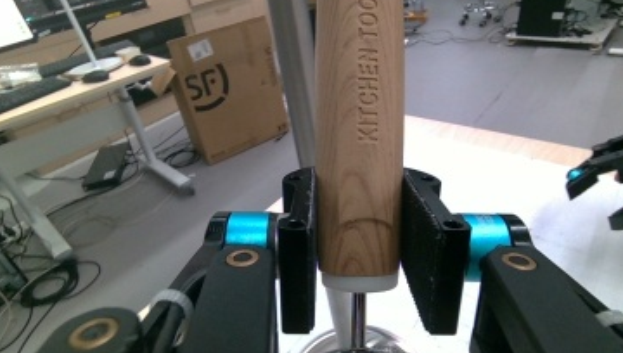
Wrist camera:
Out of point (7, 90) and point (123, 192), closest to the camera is point (7, 90).
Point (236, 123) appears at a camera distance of 6.6 ft.
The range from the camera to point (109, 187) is 6.4 ft.
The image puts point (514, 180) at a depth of 2.0 ft.
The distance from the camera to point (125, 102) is 5.8 ft.
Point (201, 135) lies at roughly 6.3 ft from the camera.
